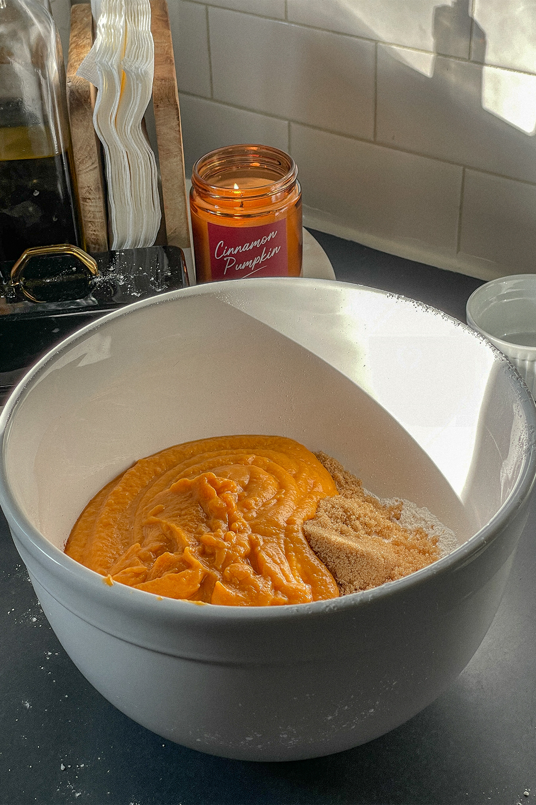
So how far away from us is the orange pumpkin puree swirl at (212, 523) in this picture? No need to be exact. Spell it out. sixty-eight centimetres
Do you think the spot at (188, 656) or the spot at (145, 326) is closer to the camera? the spot at (188, 656)
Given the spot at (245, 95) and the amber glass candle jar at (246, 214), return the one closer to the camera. the amber glass candle jar at (246, 214)
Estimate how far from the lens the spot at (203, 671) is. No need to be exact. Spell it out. fifty-six centimetres
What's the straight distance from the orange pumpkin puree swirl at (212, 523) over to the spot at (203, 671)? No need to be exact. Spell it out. thirteen centimetres
